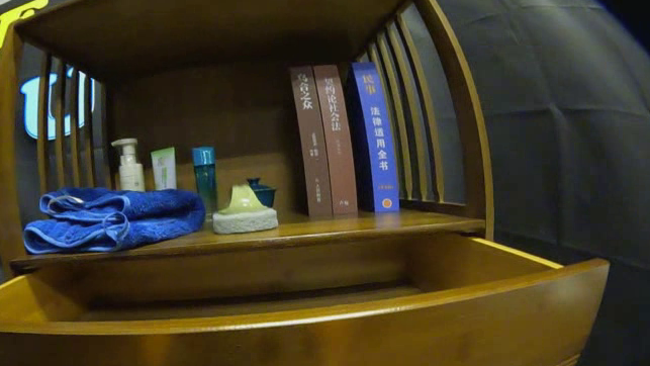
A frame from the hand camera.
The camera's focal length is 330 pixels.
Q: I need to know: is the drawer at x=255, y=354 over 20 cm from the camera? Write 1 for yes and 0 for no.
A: 0
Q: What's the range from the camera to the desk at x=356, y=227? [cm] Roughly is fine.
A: About 33 cm
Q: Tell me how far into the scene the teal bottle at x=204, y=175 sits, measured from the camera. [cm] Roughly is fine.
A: About 54 cm
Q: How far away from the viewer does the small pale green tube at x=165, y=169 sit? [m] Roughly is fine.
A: About 0.52 m
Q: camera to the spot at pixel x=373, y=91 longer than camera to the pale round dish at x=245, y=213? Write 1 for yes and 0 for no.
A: 1
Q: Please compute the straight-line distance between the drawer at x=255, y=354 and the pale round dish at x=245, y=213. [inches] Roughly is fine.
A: About 9 in
